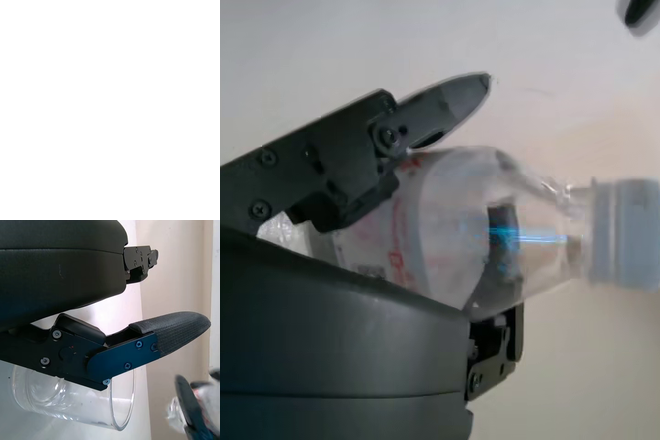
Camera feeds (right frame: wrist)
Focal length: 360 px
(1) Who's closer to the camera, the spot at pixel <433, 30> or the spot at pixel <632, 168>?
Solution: the spot at pixel <433, 30>
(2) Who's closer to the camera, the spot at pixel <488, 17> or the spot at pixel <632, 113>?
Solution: the spot at pixel <488, 17>
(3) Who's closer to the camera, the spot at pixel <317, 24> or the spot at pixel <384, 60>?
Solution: the spot at pixel <317, 24>
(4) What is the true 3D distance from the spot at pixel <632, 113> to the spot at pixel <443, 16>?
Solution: approximately 22.0 inches
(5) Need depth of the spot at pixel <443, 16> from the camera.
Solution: approximately 11.6 inches
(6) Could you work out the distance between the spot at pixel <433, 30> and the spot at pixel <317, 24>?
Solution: approximately 3.8 inches
